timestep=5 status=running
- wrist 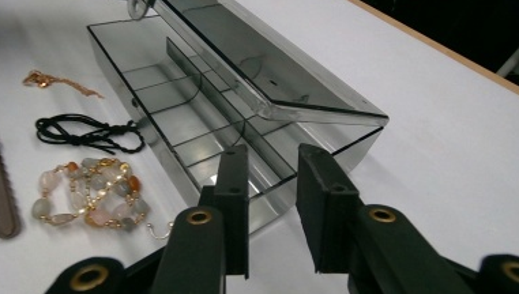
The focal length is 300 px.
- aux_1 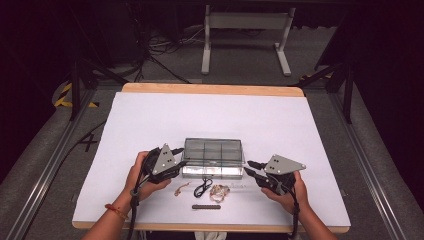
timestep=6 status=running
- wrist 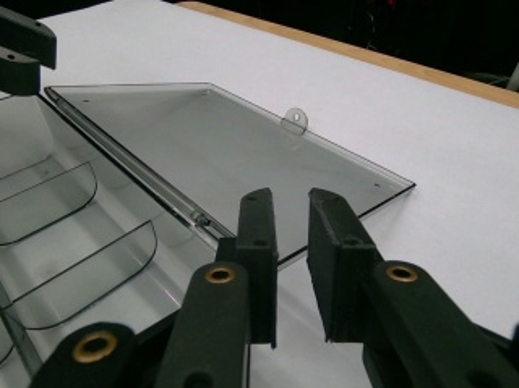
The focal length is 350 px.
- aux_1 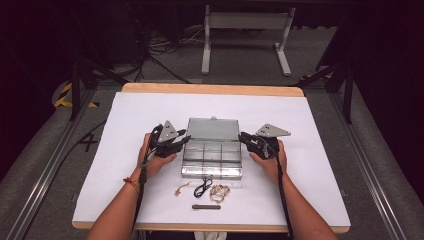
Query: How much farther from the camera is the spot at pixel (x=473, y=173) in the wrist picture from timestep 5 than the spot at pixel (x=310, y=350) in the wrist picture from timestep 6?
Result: 107 mm
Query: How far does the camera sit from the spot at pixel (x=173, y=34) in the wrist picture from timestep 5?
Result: approx. 255 mm
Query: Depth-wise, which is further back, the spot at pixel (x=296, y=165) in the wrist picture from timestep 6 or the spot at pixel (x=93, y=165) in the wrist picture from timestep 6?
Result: the spot at pixel (x=296, y=165) in the wrist picture from timestep 6
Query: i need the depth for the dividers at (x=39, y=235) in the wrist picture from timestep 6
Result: approx. 175 mm
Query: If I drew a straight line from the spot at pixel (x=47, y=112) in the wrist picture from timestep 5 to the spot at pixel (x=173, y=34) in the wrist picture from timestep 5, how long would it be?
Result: approx. 117 mm
